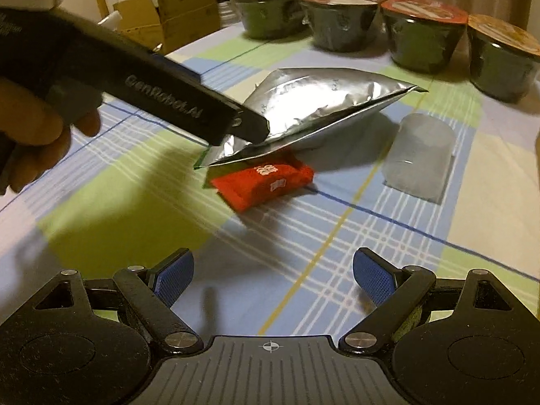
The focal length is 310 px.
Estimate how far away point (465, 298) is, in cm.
6.6
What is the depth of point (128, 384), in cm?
4.1
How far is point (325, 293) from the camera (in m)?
0.167
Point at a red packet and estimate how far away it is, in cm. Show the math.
Position in the image: (262, 182)
Opposite edges: (221, 197), (309, 167)
Size in pixels = sqrt((309 - 221)^2 + (197 - 167)^2) = 93 px
Real size: about 6.9 cm
Distance = focal length * real size / size in pixels = 310 * 6.9 / 93 = 23.0 cm
